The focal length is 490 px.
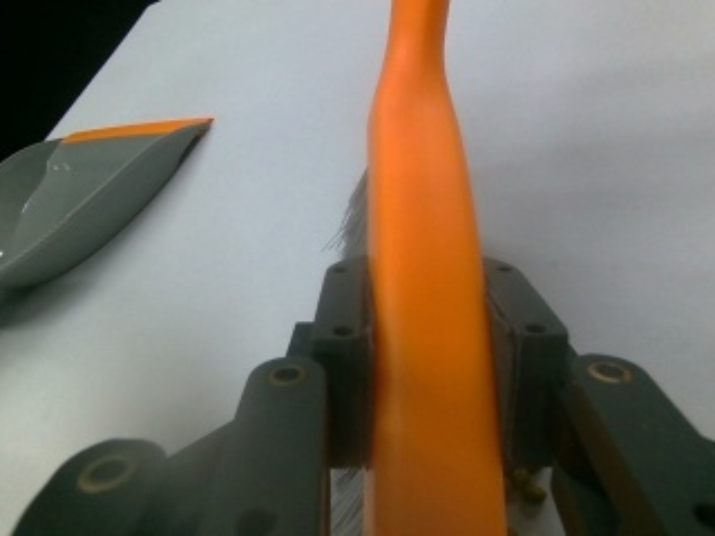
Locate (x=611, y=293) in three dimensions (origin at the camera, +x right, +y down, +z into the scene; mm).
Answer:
(69, 7, 129)

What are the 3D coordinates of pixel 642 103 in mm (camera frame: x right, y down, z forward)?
(94, -54, 155)

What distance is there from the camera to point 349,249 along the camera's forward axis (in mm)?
185

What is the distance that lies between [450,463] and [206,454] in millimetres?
34

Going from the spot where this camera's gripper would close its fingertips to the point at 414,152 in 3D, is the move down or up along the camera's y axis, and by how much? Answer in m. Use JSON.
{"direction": "up", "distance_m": 0.028}

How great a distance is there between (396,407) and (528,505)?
0.04 m

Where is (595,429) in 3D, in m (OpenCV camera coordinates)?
(0.029, 0.020, 0.057)

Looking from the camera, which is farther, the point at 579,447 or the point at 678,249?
the point at 678,249

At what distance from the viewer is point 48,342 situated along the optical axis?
0.26 meters

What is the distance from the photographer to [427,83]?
0.324 ft

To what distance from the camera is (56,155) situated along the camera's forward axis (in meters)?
0.38

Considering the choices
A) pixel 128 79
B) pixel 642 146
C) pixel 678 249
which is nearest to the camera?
pixel 678 249

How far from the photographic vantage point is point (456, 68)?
0.692ft

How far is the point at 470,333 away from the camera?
0.265ft

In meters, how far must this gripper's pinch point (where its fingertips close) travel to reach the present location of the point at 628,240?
0.07

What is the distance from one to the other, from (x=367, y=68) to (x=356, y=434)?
21.3 centimetres

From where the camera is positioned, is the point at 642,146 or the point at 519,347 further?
the point at 642,146

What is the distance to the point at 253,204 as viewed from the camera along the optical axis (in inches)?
9.11

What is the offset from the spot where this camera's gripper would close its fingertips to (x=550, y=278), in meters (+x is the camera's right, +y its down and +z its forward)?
(0.044, -0.003, 0.028)

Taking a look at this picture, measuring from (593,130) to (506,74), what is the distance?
0.05 metres

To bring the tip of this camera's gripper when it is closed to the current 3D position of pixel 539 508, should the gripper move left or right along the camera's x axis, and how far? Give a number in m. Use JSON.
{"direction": "right", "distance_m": 0.024}

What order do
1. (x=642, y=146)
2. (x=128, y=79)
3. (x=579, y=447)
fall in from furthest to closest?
(x=128, y=79) → (x=642, y=146) → (x=579, y=447)

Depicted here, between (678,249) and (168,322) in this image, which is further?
(168,322)

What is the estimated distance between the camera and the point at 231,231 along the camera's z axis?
0.752ft

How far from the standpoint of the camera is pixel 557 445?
69 mm

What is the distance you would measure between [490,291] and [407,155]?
0.097 ft

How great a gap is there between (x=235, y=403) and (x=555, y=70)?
171 millimetres
